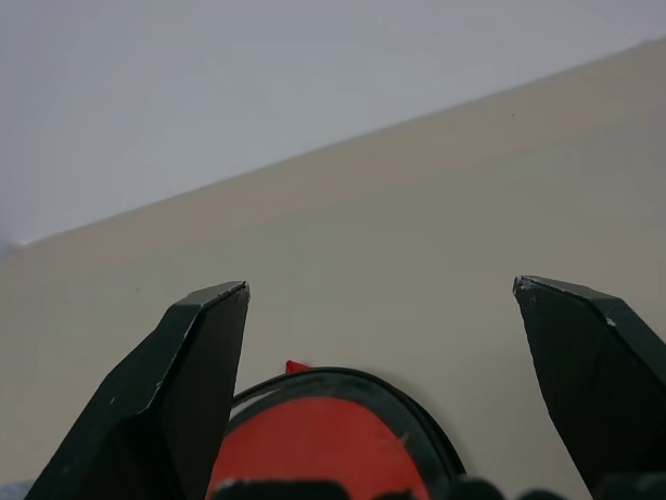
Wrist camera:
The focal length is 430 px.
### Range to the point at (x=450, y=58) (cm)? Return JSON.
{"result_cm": 50.2}

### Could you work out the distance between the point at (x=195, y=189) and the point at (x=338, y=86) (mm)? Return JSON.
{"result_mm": 273}

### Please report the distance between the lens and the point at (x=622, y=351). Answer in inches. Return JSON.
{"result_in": 2.6}

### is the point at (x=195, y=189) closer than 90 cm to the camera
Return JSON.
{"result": true}

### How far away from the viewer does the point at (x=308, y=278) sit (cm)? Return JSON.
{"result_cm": 35.9}

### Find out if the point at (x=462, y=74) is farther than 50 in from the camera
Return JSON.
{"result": false}

